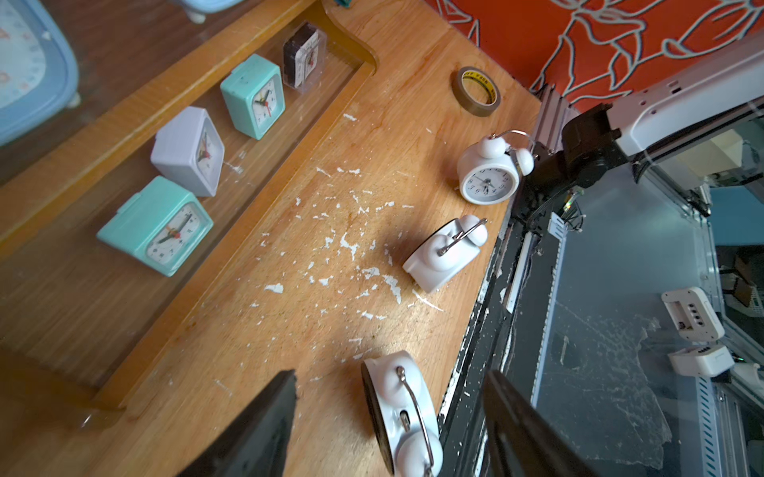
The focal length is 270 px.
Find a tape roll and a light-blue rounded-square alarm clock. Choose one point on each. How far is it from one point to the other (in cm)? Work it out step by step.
Tape roll: pixel (468, 73), depth ≈ 52.5 cm
Light-blue rounded-square alarm clock: pixel (253, 90), depth ≈ 27.0 cm
Gap in the image plane ≈ 33.4 cm
Depth gap = 52.5 - 27.0 = 25.5 cm
Total distance = √(gap in the image plane² + depth gap²) = √(33.4² + 25.5²) = 42.0 cm
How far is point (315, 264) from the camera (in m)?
0.31
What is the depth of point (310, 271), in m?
0.31
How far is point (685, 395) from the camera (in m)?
0.46
